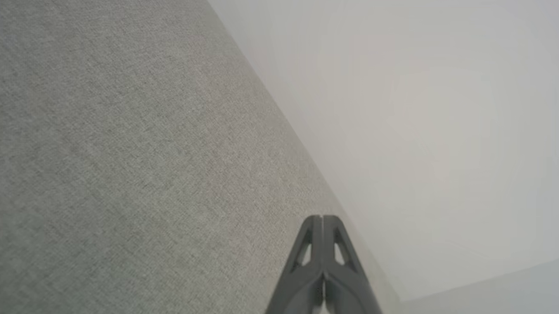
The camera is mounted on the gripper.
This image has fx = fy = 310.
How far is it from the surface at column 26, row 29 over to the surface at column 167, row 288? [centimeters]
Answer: Approximately 16.7 cm
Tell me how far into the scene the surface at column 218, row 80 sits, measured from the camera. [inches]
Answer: Approximately 13.4 in
